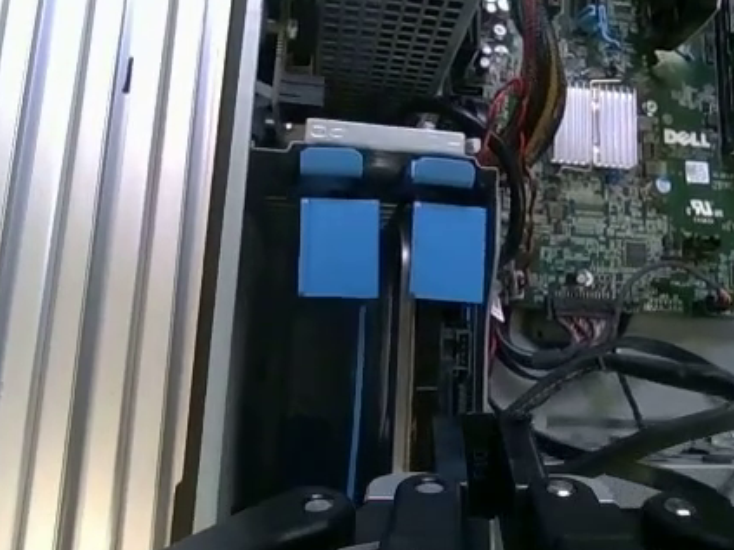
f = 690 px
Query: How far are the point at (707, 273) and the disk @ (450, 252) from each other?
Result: About 8.4 in
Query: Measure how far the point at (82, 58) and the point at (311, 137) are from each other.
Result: About 8.4 in
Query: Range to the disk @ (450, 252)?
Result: About 7.2 in
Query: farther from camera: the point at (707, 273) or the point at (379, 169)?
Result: The point at (707, 273)
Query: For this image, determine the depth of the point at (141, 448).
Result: About 12.5 in
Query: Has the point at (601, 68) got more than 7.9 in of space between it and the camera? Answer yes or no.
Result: Yes
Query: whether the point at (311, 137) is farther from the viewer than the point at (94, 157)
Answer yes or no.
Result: No
